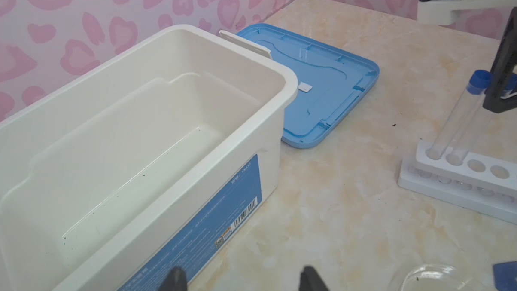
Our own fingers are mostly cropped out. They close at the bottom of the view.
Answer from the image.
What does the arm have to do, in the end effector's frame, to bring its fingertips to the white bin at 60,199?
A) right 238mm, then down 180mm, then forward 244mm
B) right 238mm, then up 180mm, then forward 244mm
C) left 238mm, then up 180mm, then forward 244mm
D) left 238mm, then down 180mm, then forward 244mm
D
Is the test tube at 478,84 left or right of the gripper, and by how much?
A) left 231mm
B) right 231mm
B
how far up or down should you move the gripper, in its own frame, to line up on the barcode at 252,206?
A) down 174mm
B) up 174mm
A
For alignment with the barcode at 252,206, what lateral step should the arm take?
right 19mm
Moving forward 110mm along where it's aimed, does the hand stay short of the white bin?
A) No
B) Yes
B
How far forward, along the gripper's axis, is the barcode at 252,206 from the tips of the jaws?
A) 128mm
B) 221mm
B
